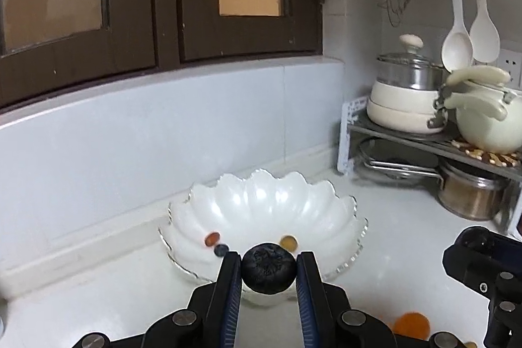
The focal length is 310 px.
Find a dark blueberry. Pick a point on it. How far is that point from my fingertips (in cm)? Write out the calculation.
Where the fingertips would meet: pixel (268, 262), depth ~ 13.1 cm
Dark blueberry: pixel (267, 265), depth ~ 11.6 cm
Ahead = object depth - fingertip depth = 11.6 - 13.1 = -1.5 cm
Right of the fingertips ~ 0.0 cm
Down from the fingertips ~ -0.2 cm
Straight-line distance = sqrt(ahead**2 + right**2 + down**2) = sqrt((-1.5)**2 + 0.0**2 + (-0.2)**2) = 1.5 cm
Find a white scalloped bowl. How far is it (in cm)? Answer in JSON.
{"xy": [256, 209], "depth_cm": 52.7}
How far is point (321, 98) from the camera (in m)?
0.637
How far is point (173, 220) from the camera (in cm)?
42.9
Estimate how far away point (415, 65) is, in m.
0.493
